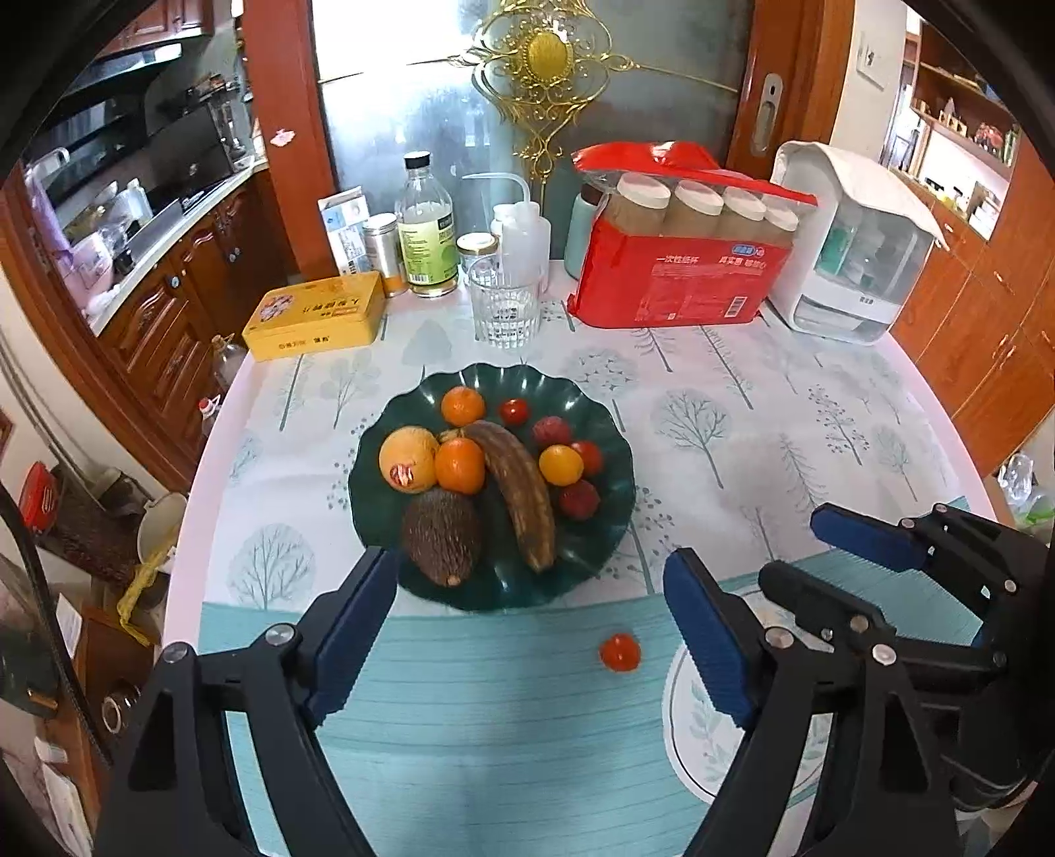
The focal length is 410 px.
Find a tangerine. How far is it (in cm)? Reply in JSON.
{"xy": [459, 459], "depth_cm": 30.8}
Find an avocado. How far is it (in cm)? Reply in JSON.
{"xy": [441, 522], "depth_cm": 26.8}
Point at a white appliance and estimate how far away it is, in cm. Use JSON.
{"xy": [844, 284], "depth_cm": 41.1}
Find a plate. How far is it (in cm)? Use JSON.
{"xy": [503, 581], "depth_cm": 29.4}
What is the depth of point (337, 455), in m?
0.37
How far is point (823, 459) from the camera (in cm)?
37.8
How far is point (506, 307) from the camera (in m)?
0.42
